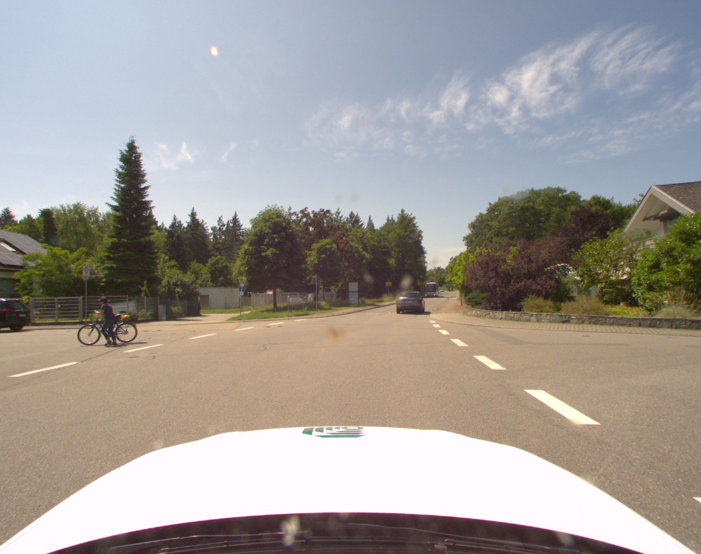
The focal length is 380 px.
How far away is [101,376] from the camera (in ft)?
22.2

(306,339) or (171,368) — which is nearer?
(171,368)

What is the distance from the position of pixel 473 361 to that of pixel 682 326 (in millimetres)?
11122

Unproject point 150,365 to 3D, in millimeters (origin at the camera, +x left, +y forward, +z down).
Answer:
(4410, 7929, 1908)

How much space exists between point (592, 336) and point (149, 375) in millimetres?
12404

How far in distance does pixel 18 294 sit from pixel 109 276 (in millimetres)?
5461

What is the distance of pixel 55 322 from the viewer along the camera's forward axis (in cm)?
2033

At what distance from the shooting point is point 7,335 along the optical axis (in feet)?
51.0

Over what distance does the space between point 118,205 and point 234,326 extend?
16511mm

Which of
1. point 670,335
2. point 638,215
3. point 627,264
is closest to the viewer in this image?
point 670,335

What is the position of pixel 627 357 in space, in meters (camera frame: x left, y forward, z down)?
(-5.77, 8.30, 1.67)

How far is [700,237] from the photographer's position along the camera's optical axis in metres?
16.6

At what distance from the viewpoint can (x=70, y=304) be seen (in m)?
25.5

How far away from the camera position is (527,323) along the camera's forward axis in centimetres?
1721

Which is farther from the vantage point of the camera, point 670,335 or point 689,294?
point 689,294

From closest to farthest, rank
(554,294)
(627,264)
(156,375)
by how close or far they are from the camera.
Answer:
(156,375) < (627,264) < (554,294)

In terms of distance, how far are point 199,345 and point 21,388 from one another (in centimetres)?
493

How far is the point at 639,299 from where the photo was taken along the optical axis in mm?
19233

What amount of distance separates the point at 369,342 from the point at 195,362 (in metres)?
4.87

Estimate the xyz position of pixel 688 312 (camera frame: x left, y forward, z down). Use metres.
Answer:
(-12.62, 15.01, 1.33)

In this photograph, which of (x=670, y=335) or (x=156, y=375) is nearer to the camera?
(x=156, y=375)

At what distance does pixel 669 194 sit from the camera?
2213cm

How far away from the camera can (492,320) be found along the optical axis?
62.2 feet
